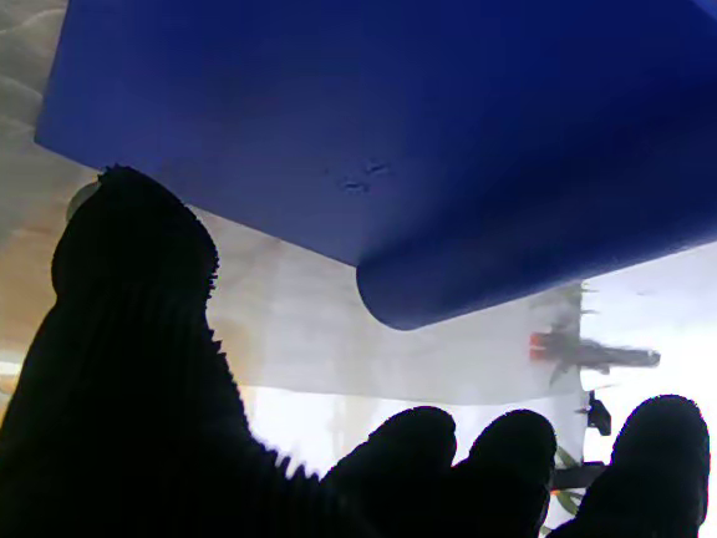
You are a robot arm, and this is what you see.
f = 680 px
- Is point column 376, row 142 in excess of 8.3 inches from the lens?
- No
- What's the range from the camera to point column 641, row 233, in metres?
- Approximately 0.104 metres
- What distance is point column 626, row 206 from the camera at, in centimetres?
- Approximately 10.3 centimetres
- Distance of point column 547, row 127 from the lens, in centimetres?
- Approximately 10.4 centimetres
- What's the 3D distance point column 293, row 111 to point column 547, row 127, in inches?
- Approximately 1.7 inches
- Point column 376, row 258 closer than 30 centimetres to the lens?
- Yes
